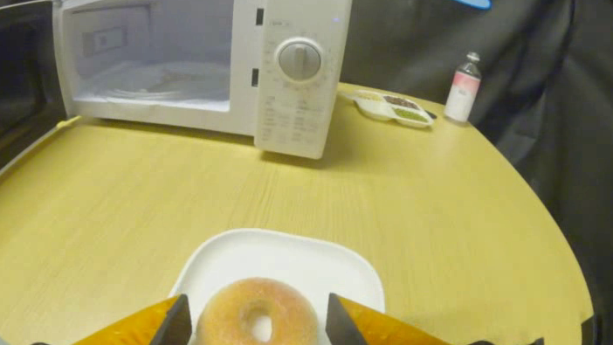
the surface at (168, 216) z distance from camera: 0.221 metres
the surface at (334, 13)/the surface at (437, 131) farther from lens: the surface at (437, 131)
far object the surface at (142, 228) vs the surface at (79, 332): the surface at (142, 228)
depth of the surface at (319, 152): 0.312 metres
